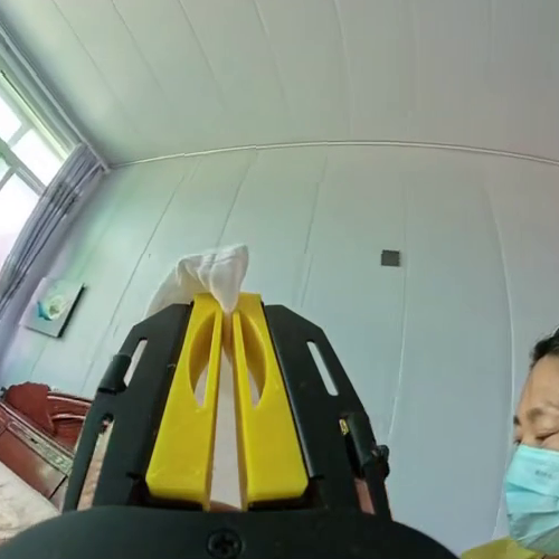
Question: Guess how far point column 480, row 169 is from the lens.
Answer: Depth: 2.28 m.

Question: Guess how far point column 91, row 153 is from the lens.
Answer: Depth: 3.23 m.

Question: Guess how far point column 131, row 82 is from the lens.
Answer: Depth: 2.47 m.

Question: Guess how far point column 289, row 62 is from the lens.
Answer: Depth: 2.15 m.

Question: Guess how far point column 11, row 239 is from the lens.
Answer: Depth: 2.42 m.

